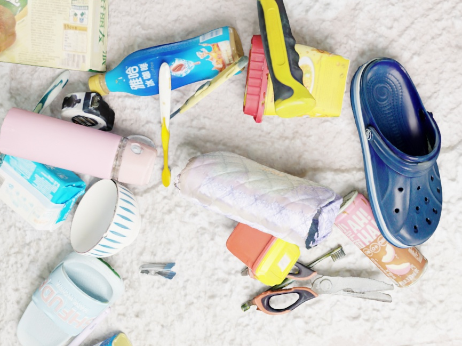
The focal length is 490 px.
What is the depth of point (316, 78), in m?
0.583
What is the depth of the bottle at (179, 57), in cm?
67.8
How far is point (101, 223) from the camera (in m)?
0.690
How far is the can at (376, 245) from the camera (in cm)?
68.9
